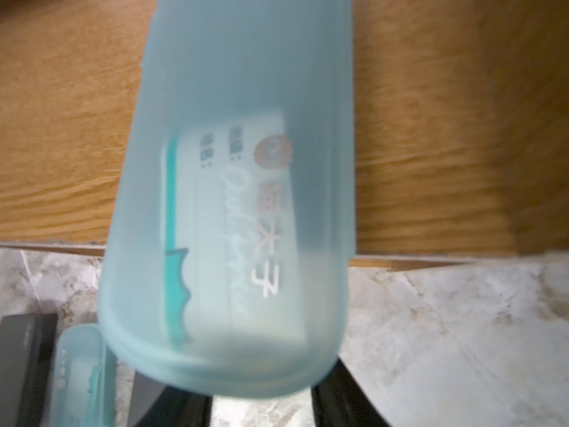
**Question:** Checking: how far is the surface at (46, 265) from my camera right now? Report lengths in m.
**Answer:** 0.318 m

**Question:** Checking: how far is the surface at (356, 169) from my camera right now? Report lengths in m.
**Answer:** 0.079 m

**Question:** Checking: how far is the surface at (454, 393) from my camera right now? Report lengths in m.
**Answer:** 0.200 m

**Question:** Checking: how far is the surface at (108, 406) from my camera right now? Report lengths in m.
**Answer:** 0.242 m

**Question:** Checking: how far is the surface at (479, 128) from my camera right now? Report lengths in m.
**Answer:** 0.074 m

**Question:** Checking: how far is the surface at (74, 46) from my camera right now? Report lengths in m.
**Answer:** 0.129 m

